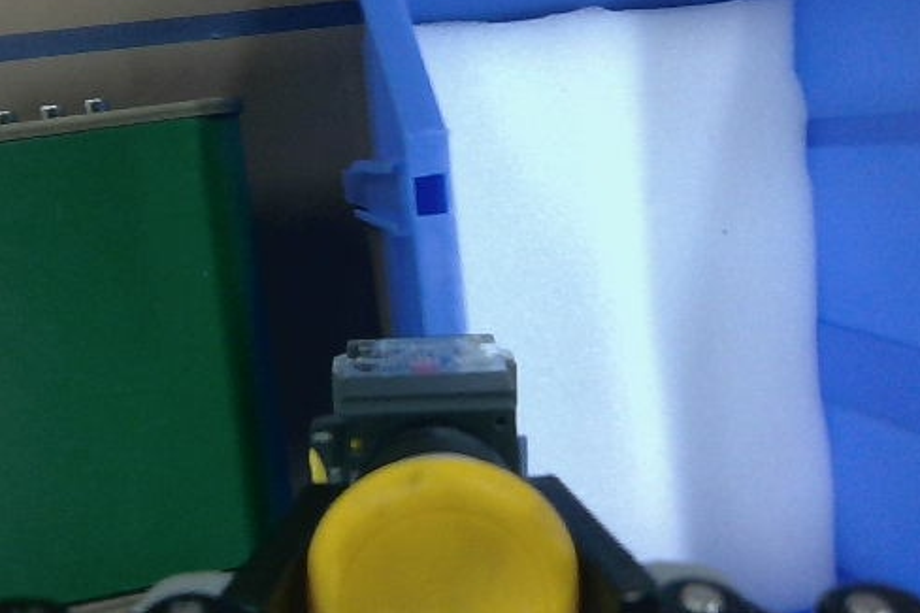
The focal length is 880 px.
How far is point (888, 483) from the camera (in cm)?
33.6
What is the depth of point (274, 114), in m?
0.355
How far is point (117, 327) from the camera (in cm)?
27.9
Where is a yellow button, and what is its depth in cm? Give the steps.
Location: (442, 555)
Endpoints: (310, 556), (575, 556)
Size in pixels = 575 - 310 = 265 px
Real size: about 3.7 cm
Distance = focal length * real size / size in pixels = 880 * 3.7 / 265 = 12.3 cm
